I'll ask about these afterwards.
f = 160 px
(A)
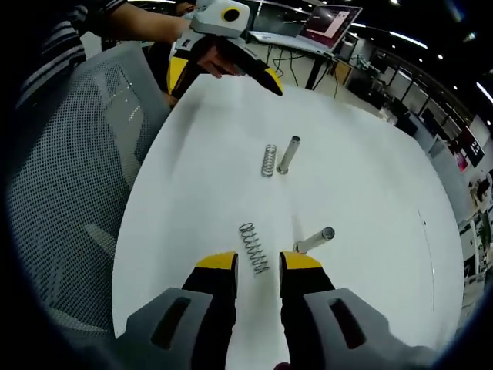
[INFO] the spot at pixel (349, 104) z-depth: 49.6 cm.
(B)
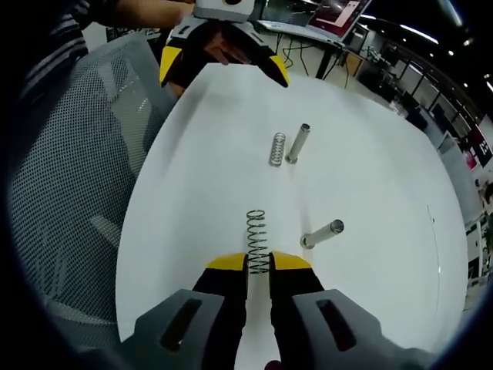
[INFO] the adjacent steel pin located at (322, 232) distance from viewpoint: 12.3 cm.
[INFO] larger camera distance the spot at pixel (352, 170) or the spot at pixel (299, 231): The spot at pixel (352, 170).
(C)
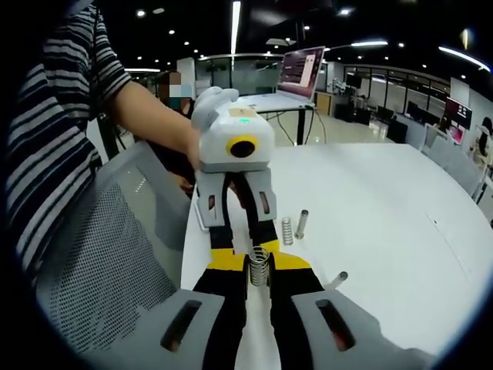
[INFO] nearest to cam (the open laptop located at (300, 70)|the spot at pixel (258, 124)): The spot at pixel (258, 124).
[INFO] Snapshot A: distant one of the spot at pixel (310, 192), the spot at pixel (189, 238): The spot at pixel (310, 192).
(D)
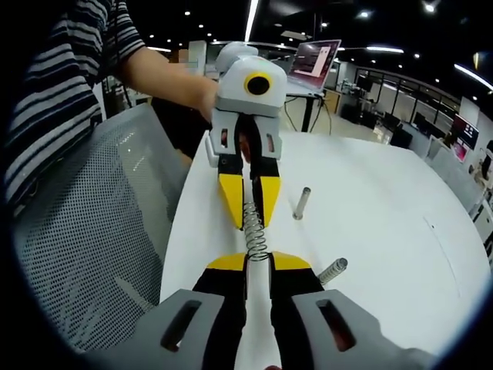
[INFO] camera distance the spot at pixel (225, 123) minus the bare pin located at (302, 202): -6.4 cm.
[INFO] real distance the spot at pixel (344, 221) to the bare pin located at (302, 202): 9.8 cm.
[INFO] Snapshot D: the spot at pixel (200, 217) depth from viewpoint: 24.1 cm.
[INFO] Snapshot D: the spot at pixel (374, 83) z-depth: 327.5 cm.
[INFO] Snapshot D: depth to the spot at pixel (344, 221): 24.9 cm.
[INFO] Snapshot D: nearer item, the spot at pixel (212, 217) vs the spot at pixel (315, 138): The spot at pixel (212, 217).
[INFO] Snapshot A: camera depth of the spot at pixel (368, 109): 292.4 cm.
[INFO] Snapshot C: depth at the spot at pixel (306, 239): 25.7 cm.
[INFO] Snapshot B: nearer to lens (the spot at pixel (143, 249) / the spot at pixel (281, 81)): The spot at pixel (143, 249).
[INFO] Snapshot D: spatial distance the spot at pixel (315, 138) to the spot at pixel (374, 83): 532.2 cm.
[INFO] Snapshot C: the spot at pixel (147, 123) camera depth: 21.6 cm.
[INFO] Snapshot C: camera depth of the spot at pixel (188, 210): 33.9 cm.
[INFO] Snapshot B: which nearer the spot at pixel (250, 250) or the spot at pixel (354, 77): The spot at pixel (250, 250).
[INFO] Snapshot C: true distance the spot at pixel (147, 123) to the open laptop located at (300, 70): 62.8 cm.
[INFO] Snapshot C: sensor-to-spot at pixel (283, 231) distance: 27.0 cm.
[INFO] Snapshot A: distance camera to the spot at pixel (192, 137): 23.3 cm.
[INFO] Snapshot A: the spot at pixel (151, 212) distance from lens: 15.4 cm.
